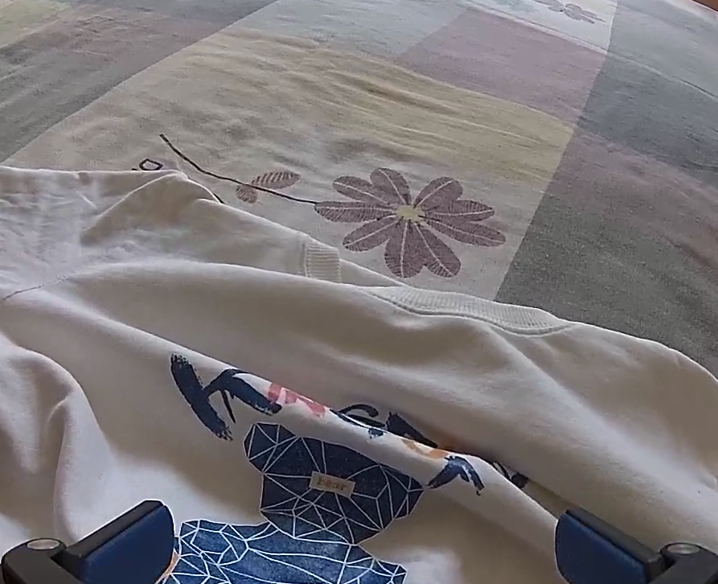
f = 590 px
Which is at less depth: the white sweatshirt near (81, 429) or the wide bed near (669, 156)?
Options: the wide bed | the white sweatshirt
Answer:
the white sweatshirt
Guess how far the spot at (465, 104) is from the lens.
Options: 47.8 centimeters | 82.6 centimeters
Answer:
47.8 centimeters
Distance between the white sweatshirt near (81, 429) and the wide bed near (669, 156) please
Options: 9.3 centimeters | 16.2 centimeters | 48.6 centimeters | 28.0 centimeters
Answer:
48.6 centimeters
Depth reading at the spot at (22, 298)?
Options: 43.1 centimeters | 28.4 centimeters | 65.5 centimeters | 99.4 centimeters
Answer:
28.4 centimeters
Next, the distance between the spot at (359, 382) and the spot at (465, 104).
Options: 89.2 centimeters | 31.5 centimeters | 53.0 centimeters | 18.7 centimeters
Answer:
31.5 centimeters
Could you figure out which of the spot at (359, 382) and the spot at (483, 116) is farther away?
Options: the spot at (483, 116) | the spot at (359, 382)
Answer:
the spot at (483, 116)
Taking 10 centimeters as the threshold, is the spot at (630, 478) beyond it from the camera?
Options: Yes | No
Answer:
Yes
